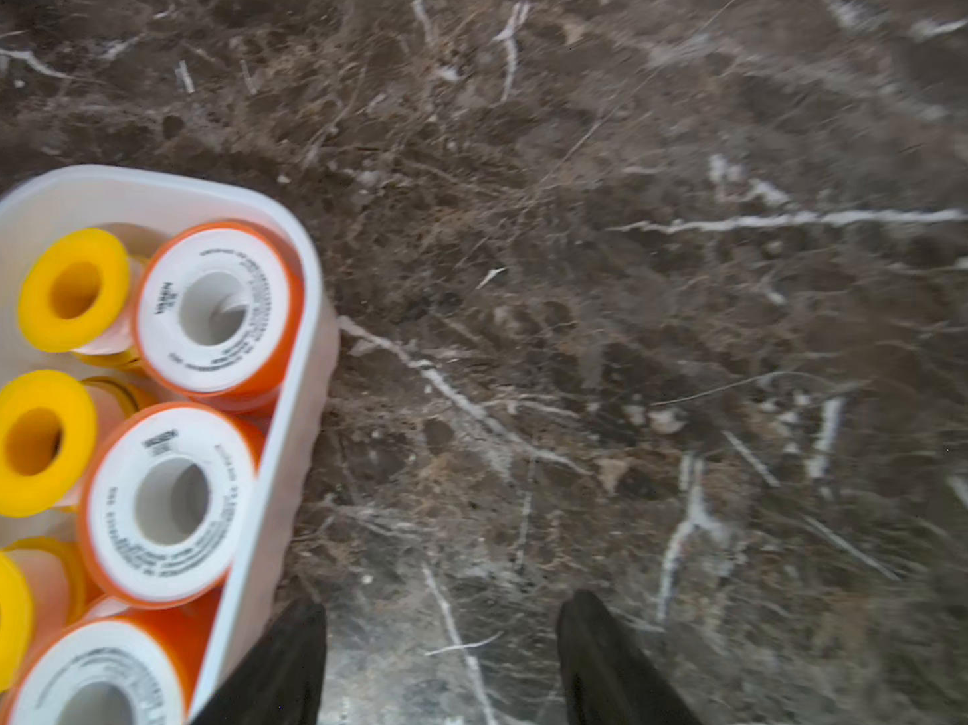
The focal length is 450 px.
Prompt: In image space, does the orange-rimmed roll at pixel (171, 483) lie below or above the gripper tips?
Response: In the picture, the orange-rimmed roll at pixel (171, 483) is above the gripper tips.

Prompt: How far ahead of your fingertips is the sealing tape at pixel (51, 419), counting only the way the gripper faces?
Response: 4 inches ahead.

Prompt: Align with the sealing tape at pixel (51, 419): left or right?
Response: I'm going with left.

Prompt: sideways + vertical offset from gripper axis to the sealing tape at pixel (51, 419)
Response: It's 7 inches to the left and 1 inch down in the gripper's frame.

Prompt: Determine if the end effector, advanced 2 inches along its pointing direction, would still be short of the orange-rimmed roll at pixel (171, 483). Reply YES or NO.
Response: YES

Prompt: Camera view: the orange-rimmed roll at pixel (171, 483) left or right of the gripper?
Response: Pretty sure it's left.

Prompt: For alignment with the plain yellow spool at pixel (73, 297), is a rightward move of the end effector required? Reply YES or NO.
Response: NO

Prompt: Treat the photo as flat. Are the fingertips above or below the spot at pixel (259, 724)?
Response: The fingertips appear above the spot at pixel (259, 724) in the photo.

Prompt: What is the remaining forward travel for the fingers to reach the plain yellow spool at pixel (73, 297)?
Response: 6 inches more.

